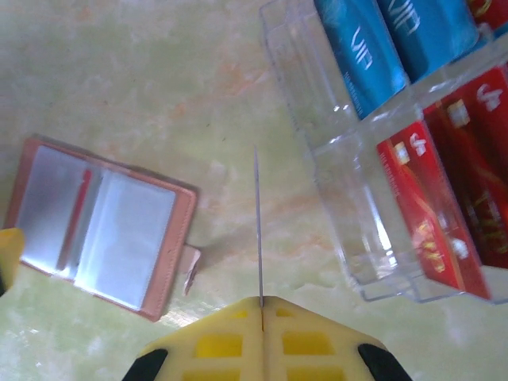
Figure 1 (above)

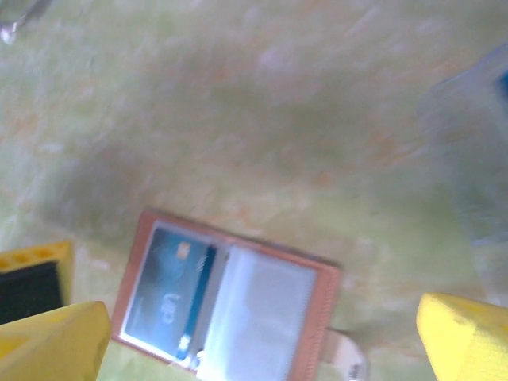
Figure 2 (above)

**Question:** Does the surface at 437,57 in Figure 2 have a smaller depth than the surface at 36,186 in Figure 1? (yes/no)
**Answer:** yes

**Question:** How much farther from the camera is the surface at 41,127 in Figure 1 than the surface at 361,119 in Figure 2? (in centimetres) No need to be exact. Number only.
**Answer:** 4

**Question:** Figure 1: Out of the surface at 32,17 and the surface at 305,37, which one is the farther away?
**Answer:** surface at 32,17

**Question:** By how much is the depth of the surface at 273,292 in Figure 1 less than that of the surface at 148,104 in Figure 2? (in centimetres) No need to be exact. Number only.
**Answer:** 5

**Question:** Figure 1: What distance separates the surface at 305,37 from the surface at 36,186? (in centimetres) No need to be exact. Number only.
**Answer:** 25

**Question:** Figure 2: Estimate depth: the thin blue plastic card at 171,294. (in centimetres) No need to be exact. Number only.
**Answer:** 23

